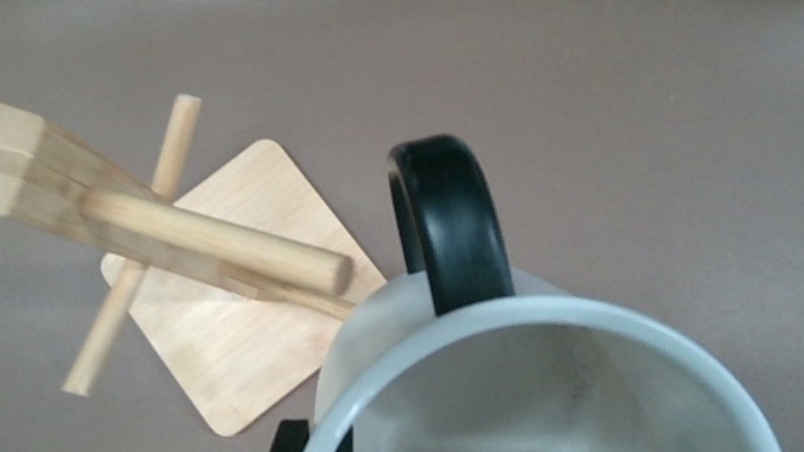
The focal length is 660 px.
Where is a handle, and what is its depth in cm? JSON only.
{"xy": [444, 210], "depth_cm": 12.8}
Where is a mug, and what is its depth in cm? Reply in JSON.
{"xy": [512, 396], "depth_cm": 19.2}
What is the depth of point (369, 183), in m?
0.49
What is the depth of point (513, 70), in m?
0.51
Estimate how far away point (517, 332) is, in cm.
18.6
